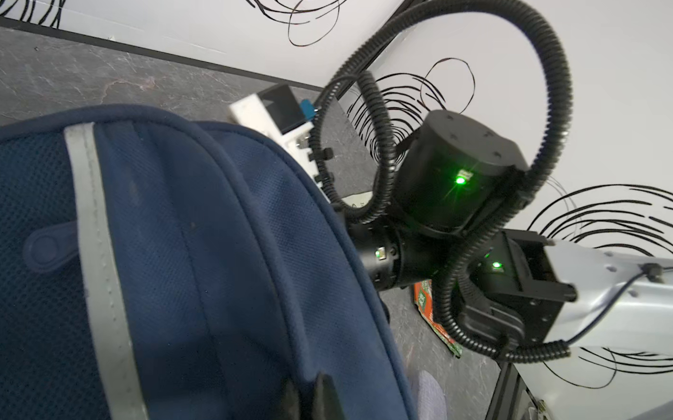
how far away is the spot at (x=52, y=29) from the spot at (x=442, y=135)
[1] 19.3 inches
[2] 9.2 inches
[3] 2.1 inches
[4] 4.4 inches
[1]
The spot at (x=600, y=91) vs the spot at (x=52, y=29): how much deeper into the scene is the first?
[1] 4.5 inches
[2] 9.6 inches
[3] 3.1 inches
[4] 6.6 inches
[2]
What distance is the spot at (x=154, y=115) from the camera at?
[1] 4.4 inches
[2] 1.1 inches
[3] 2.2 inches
[1]
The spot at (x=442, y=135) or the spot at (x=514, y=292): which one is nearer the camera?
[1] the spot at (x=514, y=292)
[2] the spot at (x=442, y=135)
[2]
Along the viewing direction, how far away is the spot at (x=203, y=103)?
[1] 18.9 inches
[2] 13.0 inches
[1]
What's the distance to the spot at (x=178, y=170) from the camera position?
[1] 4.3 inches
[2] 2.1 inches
[1]
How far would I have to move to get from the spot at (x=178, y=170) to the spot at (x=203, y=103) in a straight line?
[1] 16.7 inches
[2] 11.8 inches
[1]
